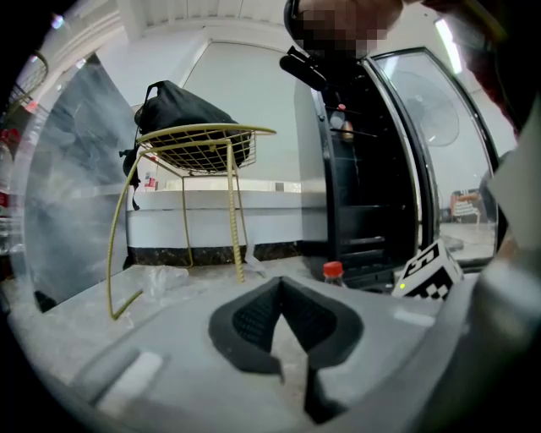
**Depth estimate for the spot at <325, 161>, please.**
Around 33 centimetres.

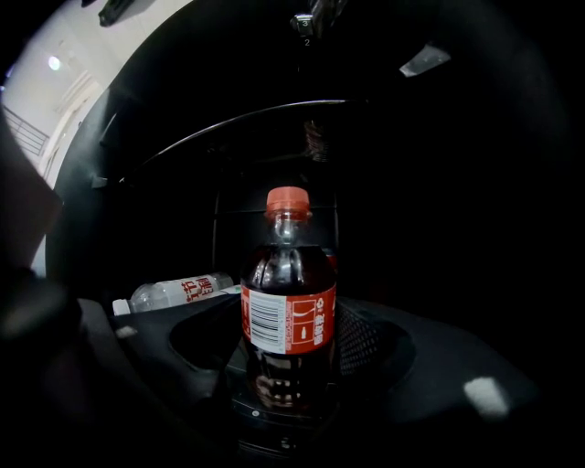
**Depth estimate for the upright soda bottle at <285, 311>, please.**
Around 6 centimetres.

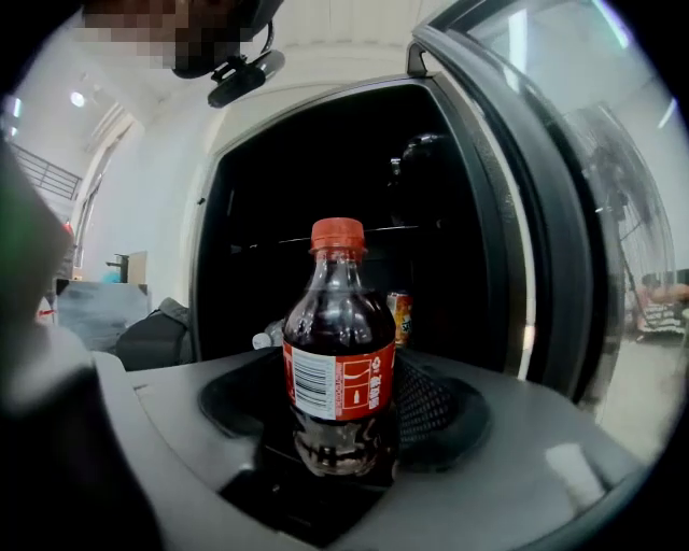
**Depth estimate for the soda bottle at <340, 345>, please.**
Around 6 centimetres.

